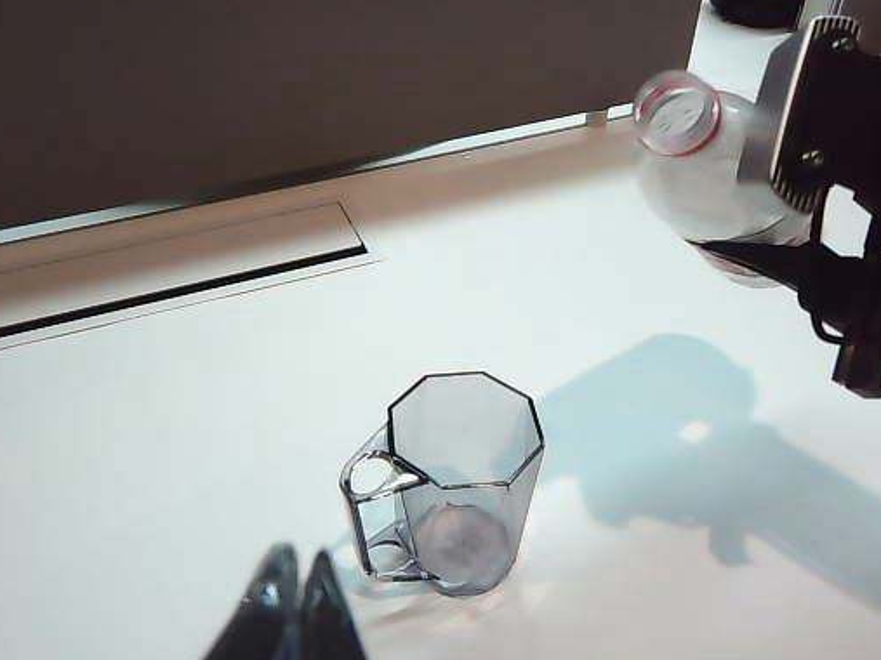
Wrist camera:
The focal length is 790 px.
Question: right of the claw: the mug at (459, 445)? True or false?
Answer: True.

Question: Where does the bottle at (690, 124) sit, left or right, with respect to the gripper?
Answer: Hmm, right.

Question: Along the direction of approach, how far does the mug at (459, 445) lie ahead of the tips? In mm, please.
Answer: 280 mm or so.

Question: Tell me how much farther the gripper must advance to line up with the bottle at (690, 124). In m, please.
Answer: About 0.239 m along the axis.

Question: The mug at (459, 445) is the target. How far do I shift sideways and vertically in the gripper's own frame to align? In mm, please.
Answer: To center the mug at (459, 445) on the tool axis, the gripper moves 52 mm to the right and 230 mm down.

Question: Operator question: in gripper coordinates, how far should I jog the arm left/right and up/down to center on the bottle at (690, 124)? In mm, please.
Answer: You'd move 131 mm to the right and 24 mm down.

